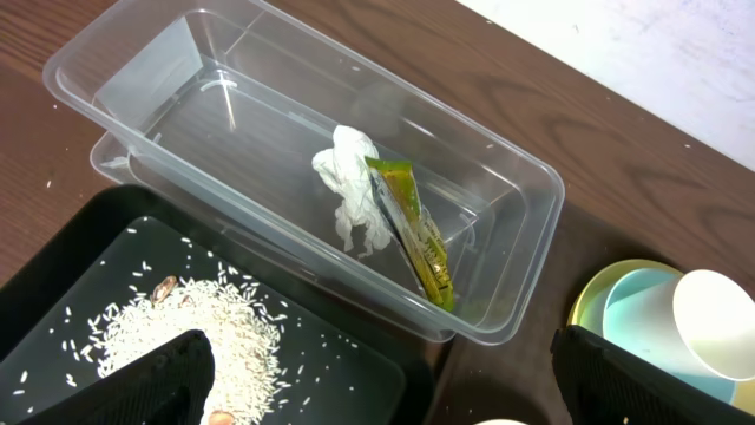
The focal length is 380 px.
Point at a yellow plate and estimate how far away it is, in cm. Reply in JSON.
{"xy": [611, 273], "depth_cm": 34.3}
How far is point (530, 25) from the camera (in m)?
0.446
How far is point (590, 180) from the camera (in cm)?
40.8
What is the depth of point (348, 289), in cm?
30.3
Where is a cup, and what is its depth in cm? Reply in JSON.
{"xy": [680, 324], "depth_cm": 25.7}
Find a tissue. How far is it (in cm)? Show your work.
Location: (339, 164)
Endpoints: (334, 131), (377, 249)
Span in the image = √((377 − 334)² + (249 − 131)²) = 126 px
Physical span ≈ 10.3 cm
Distance from the camera = focal length × physical span ÷ span in the image = 380 × 10.3 ÷ 126 = 31.1 cm
